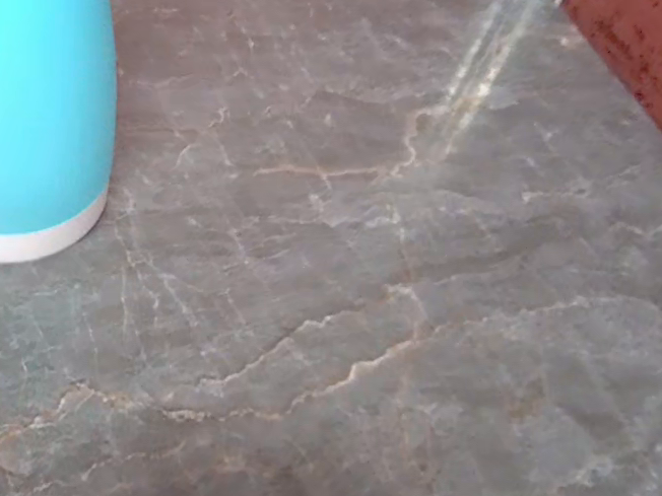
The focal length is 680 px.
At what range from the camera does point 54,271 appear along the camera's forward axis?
0.241 metres

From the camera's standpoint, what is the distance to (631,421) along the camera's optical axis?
289mm

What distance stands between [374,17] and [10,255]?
0.881 ft

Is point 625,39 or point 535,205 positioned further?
point 625,39

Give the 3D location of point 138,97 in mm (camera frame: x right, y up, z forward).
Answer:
(-93, 68, 319)

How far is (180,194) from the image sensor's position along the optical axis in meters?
0.288

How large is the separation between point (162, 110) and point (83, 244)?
0.296 feet

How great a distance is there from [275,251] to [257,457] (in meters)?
0.087

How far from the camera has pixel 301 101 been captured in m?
0.354

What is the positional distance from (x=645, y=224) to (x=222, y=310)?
208 millimetres

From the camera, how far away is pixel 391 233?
1.028 ft

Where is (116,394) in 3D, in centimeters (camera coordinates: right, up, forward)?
(-7.2, -4.6, 22.0)

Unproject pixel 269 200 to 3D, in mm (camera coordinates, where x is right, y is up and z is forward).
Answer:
(-29, 19, 303)

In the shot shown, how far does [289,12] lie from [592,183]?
17.3cm

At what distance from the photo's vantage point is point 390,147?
1.156ft

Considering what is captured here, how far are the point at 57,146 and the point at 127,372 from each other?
7.6 cm

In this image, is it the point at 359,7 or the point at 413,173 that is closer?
the point at 413,173

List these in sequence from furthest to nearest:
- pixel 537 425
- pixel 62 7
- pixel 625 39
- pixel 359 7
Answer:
pixel 625 39 → pixel 359 7 → pixel 537 425 → pixel 62 7

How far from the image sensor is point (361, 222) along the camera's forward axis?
0.312 meters

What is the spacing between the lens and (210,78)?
0.345 meters

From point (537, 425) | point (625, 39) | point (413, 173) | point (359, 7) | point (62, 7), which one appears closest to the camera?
point (62, 7)

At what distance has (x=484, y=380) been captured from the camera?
27.9 cm
